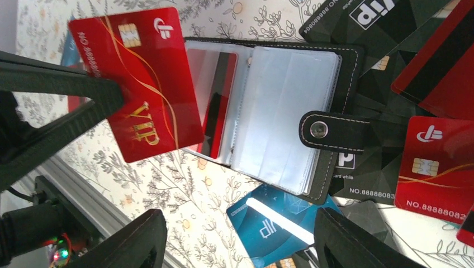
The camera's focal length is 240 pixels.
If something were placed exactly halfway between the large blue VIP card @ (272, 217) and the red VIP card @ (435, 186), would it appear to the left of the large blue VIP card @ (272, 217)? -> No.
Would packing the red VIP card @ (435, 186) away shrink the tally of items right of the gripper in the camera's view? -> Yes.
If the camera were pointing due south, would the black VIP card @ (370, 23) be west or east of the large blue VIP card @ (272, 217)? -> West.
